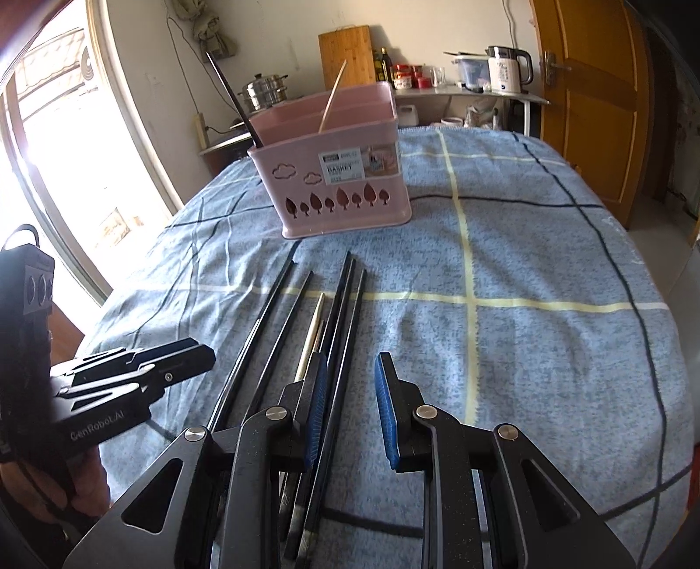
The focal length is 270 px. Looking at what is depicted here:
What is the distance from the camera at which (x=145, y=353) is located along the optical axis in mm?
148

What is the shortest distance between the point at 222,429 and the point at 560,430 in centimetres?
21.9

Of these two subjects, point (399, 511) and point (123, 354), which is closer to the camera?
point (399, 511)

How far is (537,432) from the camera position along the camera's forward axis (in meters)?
0.111

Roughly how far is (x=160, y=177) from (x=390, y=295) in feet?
5.070

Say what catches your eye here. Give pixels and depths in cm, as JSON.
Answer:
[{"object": "loose chopsticks", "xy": [311, 337], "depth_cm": 19.4}]

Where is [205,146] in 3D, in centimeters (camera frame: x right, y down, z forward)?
(-84.5, -87.0, 125.5)

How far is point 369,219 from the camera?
0.271 meters

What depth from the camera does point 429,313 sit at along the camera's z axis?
7.25 inches

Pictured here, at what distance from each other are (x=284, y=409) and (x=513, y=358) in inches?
5.64

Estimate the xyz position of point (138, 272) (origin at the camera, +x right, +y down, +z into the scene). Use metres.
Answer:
(-0.356, -0.037, 0.354)

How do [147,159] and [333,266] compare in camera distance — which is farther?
[147,159]

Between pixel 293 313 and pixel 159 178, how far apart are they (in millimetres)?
1497

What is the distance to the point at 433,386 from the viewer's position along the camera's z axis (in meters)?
0.150

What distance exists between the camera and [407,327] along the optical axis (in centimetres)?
18.2

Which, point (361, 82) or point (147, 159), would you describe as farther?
point (361, 82)

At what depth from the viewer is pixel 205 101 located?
1.161 metres

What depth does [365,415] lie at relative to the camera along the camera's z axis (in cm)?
14.8
